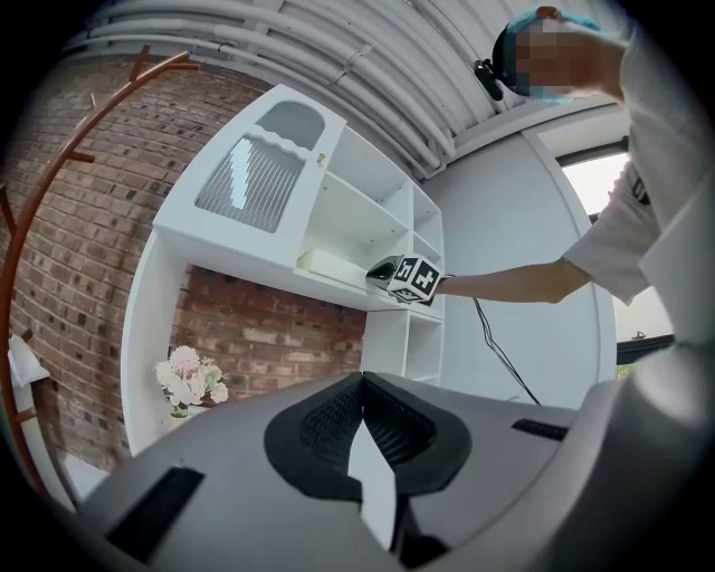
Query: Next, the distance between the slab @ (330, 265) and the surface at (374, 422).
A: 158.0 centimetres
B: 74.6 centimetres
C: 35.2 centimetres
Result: C
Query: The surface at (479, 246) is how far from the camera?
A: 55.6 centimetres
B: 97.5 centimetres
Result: B
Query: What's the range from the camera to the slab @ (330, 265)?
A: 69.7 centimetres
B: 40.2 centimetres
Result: B
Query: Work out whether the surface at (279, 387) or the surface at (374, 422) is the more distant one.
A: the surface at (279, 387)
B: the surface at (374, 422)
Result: A
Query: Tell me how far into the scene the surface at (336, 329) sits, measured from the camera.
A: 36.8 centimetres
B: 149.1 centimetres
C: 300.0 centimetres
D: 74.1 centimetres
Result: D
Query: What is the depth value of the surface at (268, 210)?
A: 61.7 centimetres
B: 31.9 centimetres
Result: B
